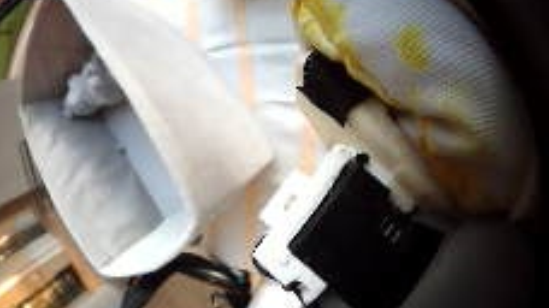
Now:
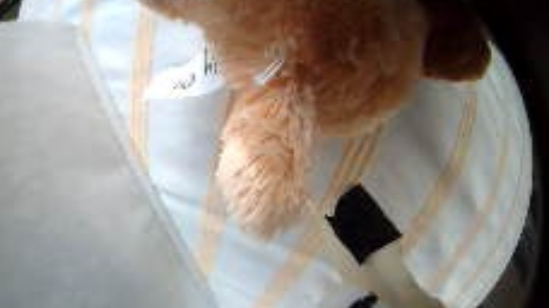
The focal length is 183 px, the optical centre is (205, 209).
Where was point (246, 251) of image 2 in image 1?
[272, 57]
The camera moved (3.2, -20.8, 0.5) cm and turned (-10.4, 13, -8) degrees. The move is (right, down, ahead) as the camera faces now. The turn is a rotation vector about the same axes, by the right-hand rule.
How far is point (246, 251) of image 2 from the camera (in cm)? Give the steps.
Same point in image 1: (272, 57)
Lens distortion: too large to triangulate
Depth by eye ≈ 13.0 cm
